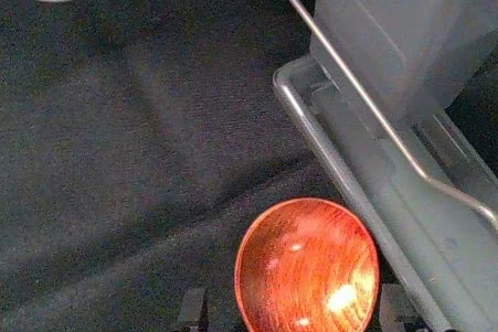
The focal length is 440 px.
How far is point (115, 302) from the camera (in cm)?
20.1
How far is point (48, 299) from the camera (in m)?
0.202
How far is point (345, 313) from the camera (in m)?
0.184
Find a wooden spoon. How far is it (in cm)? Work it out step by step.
Pixel: (307, 256)
Endpoints: (235, 293), (375, 293)
Span in pixels = 375 - 235 = 140 px
Real span ≈ 5.9 cm
Distance from the camera = focal length * real span / span in pixels = 440 * 5.9 / 140 = 18.5 cm
